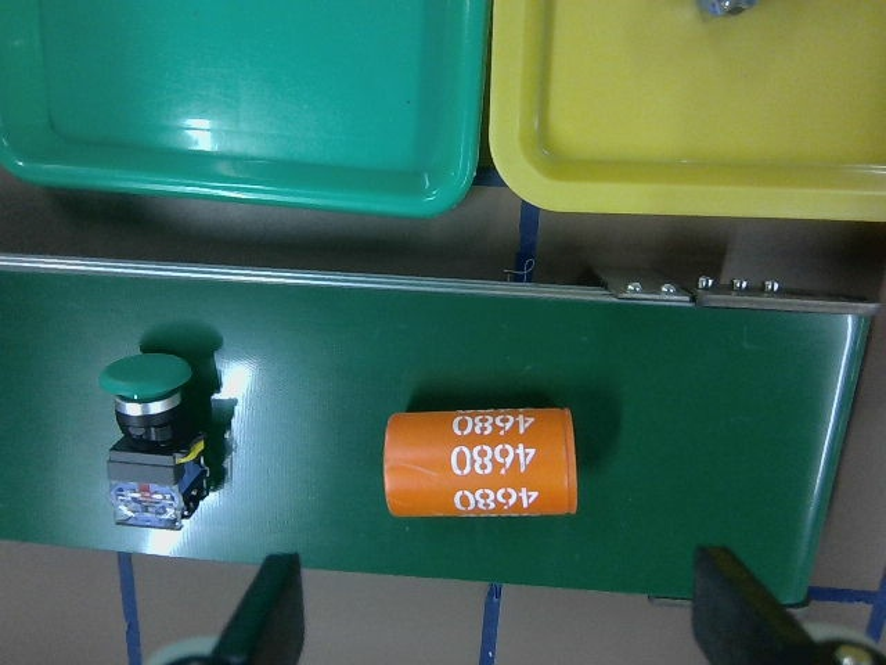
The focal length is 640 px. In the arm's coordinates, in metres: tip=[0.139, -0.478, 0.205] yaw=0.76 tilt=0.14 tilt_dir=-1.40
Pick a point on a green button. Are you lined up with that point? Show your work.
Green button: pixel (146, 377)
Where the gripper would land: (494, 391)
Gap right in the picture: about -0.156 m
Gap up in the picture: about 0.012 m
Picture right, in the arm's axes = (cos(yaw), sin(yaw)) = (cos(0.76), sin(0.76)) = (0.725, 0.689)
Picture up, in the arm's axes = (-sin(yaw), cos(yaw)) = (-0.689, 0.725)
Move = gap right * picture right + gap up * picture up = -0.156 * (0.725, 0.689) + 0.012 * (-0.689, 0.725) = (-0.121, -0.099) m
New position = tip + move = (0.139, -0.478) + (-0.121, -0.099) = (0.018, -0.577) m
Length of the move = sqrt((-0.121)^2 + (-0.099)^2) = 0.156 m
Lined up (within 0.02 m)? 0.156 >= 0.02, so no
